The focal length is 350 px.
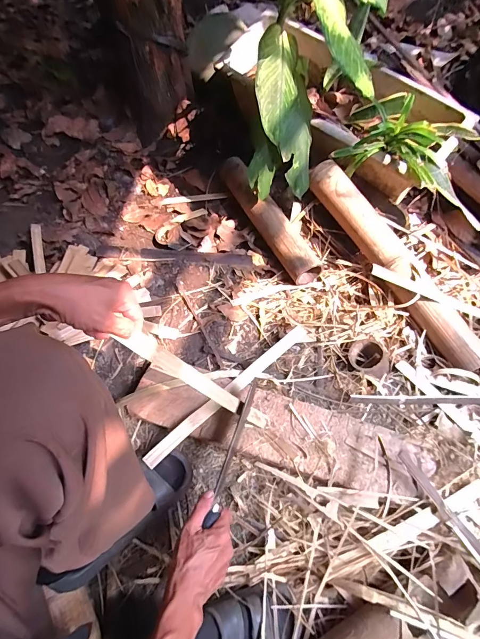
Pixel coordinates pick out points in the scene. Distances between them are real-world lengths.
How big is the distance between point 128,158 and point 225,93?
0.350 meters

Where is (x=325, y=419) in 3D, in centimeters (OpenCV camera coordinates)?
(15.8, 18.4, 64.7)

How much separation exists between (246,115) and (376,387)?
2.744ft

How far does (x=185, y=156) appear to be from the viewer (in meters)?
1.129

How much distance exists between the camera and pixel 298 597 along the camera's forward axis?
552mm

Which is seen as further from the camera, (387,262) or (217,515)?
(387,262)

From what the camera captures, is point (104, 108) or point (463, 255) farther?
point (104, 108)

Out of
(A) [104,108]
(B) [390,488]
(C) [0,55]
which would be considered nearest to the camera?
(B) [390,488]

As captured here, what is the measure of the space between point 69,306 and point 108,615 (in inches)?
19.91

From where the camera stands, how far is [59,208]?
955 mm

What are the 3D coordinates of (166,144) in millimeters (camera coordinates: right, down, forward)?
(-233, -558, 1124)

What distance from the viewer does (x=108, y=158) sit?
3.611 ft

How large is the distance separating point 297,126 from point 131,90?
2.399ft

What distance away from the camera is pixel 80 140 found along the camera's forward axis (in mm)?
1149

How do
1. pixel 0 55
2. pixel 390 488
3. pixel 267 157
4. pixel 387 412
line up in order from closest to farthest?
pixel 390 488
pixel 387 412
pixel 267 157
pixel 0 55

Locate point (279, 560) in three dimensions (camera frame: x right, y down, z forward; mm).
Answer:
(64, 388, 568)

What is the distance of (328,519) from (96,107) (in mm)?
1397

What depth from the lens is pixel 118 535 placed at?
45.1cm

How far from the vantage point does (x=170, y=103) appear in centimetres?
105.7

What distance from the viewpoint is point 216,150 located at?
3.652ft

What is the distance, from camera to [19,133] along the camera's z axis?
120.0 centimetres

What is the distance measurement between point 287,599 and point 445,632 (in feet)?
0.718

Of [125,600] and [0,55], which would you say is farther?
[0,55]
